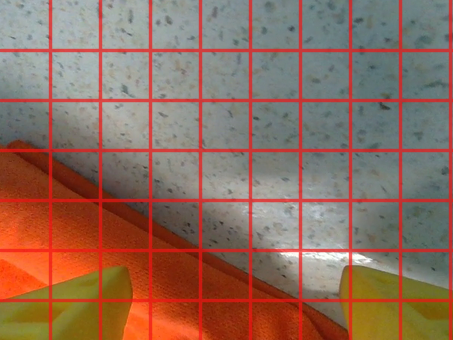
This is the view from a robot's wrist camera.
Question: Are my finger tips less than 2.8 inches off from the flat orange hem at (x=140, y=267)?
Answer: yes

